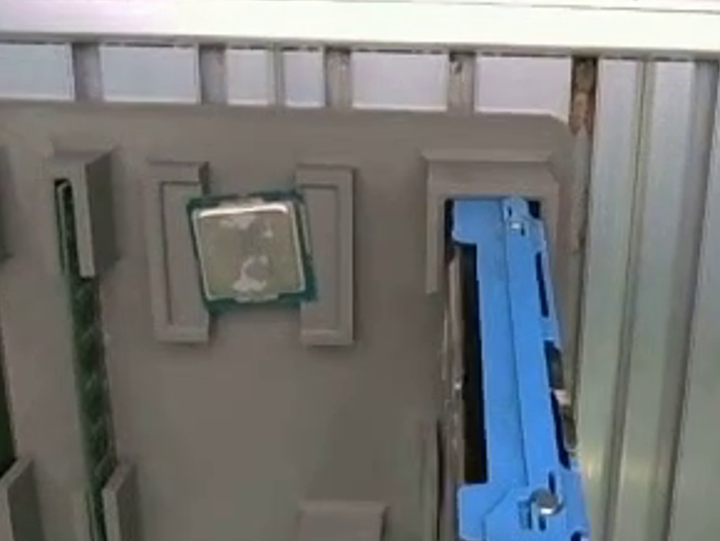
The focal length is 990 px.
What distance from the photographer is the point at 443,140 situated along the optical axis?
31.5 cm

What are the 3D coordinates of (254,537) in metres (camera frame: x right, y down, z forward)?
(-0.038, 0.098, 0.367)

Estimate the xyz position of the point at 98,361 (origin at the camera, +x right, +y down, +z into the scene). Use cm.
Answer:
(-8.6, 3.0, 33.9)

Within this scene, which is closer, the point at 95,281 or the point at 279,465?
the point at 95,281

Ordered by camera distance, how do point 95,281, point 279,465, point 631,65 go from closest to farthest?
point 631,65 → point 95,281 → point 279,465

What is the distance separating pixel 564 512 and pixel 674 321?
0.563ft

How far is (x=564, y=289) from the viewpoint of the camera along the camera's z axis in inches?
13.20

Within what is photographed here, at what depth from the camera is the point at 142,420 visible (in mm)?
354

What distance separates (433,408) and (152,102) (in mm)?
138

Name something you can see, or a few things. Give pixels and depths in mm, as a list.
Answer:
- grey holder plate [192, 502]: 364 mm
- processor chip [249, 249]: 319 mm
- disk [510, 408]: 211 mm

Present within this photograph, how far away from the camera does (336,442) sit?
1.153 ft

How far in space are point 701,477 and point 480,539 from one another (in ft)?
0.67

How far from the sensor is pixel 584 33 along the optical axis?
1.012ft

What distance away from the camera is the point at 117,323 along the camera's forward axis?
1.124ft

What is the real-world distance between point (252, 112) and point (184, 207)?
0.04 meters

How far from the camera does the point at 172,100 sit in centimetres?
32.5

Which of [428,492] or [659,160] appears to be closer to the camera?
[659,160]

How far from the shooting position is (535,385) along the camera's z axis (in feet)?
0.71
